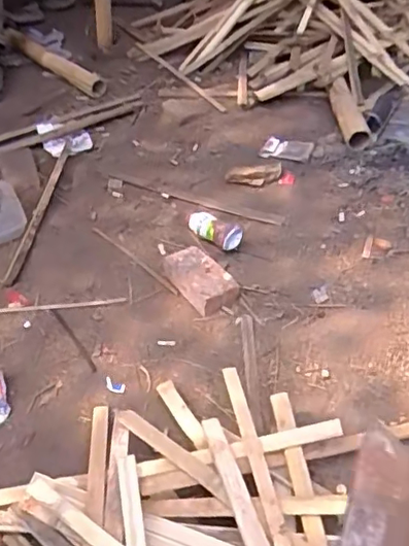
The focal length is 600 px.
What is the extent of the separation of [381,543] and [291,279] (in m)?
0.914

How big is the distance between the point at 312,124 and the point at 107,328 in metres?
0.862

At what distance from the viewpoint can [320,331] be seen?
1.058 m

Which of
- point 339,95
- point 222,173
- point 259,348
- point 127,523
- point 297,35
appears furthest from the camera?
point 297,35

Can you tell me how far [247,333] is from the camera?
3.482ft

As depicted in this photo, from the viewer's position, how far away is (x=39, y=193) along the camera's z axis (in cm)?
143.6

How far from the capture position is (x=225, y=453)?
0.806m

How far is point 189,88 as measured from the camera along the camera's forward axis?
5.993 ft

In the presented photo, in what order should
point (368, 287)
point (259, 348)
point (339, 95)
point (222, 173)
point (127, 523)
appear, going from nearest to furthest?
point (127, 523) → point (259, 348) → point (368, 287) → point (222, 173) → point (339, 95)

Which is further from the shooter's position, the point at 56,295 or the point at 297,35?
the point at 297,35

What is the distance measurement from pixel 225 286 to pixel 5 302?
434 millimetres

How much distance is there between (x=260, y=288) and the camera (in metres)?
1.137

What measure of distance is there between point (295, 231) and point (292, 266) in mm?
112

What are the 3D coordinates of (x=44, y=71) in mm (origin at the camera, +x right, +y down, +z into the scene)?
(-521, -657, 1950)

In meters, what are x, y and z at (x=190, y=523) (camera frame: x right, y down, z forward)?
(-0.019, 0.326, 0.769)

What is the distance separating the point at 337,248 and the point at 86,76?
106.9cm

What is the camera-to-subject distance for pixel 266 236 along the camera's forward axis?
126.7 cm

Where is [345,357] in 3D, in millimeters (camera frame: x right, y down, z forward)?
(239, 144, 1009)

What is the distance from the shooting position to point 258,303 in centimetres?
111.3

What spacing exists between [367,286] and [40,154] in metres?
0.927

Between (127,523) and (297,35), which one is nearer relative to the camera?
(127,523)

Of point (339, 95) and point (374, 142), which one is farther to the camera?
point (339, 95)

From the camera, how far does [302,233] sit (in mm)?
1261
